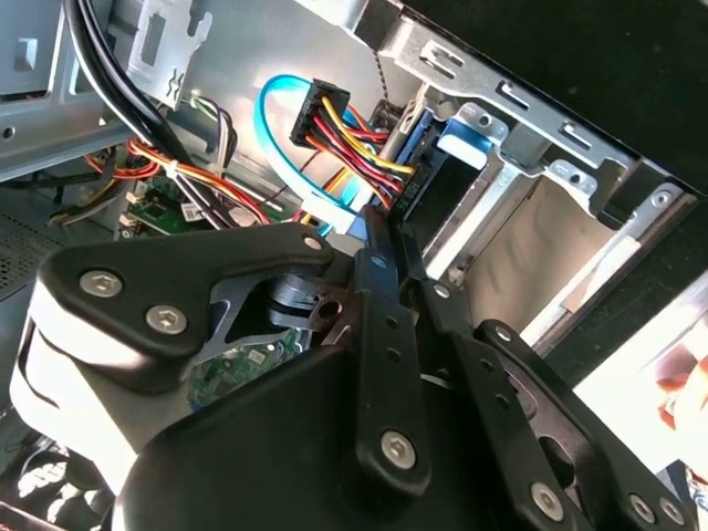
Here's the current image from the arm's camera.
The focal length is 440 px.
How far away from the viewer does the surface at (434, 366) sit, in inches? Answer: Approximately 4.1 in.
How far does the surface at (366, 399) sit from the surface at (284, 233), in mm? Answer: Approximately 54 mm.
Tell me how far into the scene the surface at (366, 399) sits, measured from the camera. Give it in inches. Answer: Approximately 2.8 in.
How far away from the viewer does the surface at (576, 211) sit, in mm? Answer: Approximately 207 mm.
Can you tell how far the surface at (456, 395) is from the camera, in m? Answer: Approximately 0.091 m.
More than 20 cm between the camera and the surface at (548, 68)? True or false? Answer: False.
